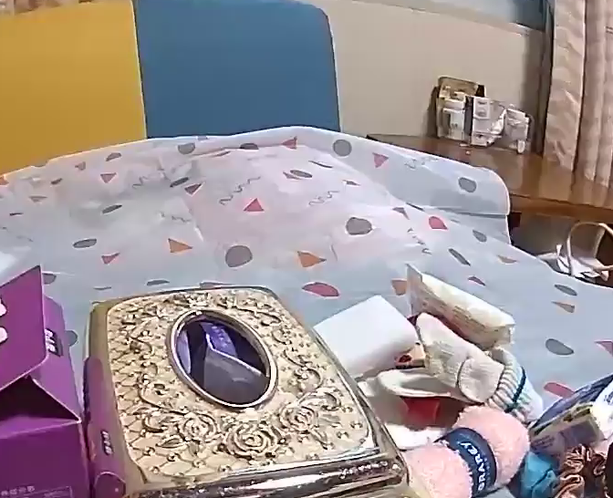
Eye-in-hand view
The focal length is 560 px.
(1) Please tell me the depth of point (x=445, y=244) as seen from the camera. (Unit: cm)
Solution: about 69.8 cm
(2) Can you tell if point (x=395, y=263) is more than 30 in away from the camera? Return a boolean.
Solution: false
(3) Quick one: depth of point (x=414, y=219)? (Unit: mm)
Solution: about 711 mm
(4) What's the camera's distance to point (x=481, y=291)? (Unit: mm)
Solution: about 604 mm
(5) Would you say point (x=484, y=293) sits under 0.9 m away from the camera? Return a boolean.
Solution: true
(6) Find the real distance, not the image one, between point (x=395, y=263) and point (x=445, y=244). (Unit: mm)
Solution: about 134 mm
